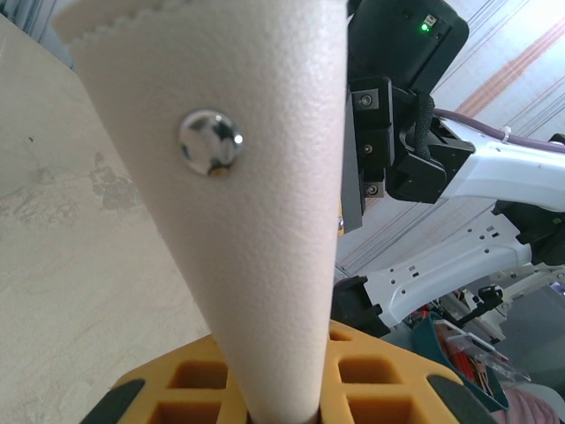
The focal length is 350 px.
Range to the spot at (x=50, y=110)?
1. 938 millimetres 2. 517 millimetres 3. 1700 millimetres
2.
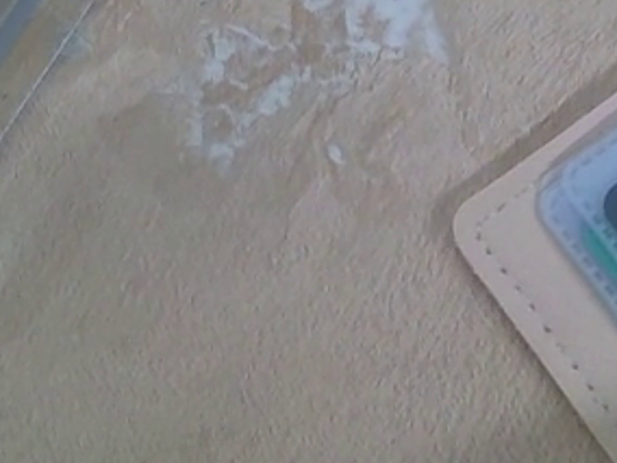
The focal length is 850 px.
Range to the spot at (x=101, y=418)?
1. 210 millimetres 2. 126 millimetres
2.
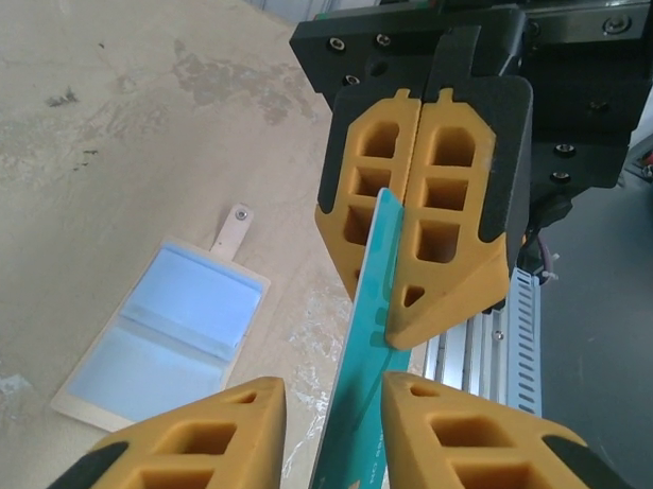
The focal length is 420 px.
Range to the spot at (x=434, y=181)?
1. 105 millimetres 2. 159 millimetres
1.
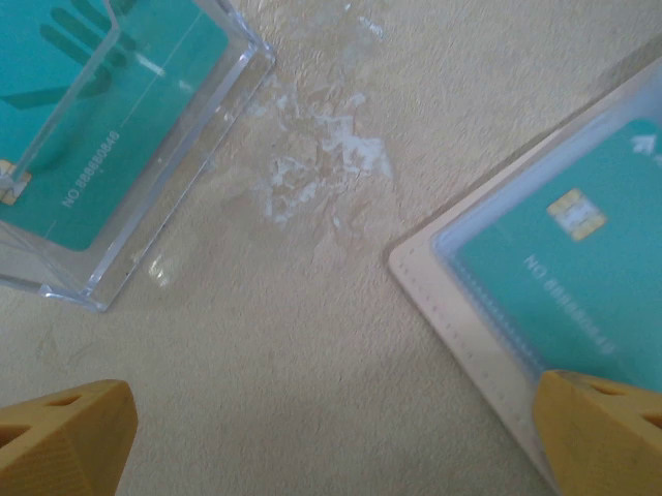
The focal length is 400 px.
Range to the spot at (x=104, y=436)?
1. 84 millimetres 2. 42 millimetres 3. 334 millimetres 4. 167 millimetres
1.
